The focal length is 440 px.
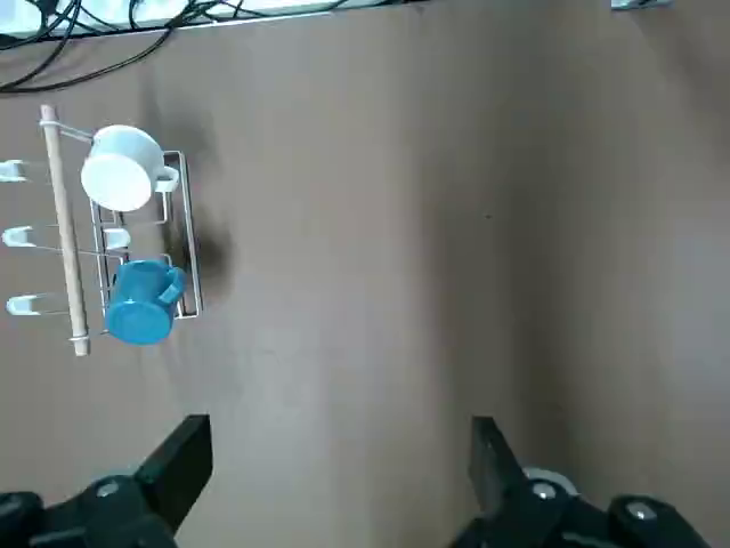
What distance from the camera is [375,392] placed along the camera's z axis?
2.093ft

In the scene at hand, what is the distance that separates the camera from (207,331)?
0.630 metres

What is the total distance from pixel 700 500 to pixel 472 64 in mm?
718

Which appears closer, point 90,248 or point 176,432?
point 176,432

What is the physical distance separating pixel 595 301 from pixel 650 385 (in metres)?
0.150

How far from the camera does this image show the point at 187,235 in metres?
0.619

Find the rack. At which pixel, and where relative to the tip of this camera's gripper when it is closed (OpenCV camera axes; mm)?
(69,230), offset (-295, -102, 291)

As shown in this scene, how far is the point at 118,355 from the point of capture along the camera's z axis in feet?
2.069

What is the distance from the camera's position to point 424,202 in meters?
0.618

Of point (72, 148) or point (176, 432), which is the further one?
point (72, 148)

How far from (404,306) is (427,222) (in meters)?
0.123

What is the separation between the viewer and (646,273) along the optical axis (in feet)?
2.057

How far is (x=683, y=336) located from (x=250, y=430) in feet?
2.109

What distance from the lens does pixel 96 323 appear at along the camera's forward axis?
626mm

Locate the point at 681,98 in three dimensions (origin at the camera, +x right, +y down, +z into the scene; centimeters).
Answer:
(43.7, -25.2, 60.9)

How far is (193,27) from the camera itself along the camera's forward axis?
1.959ft

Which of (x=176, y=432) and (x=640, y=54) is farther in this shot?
(x=640, y=54)

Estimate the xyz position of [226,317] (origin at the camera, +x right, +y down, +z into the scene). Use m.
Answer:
(-0.200, 0.053, 0.628)
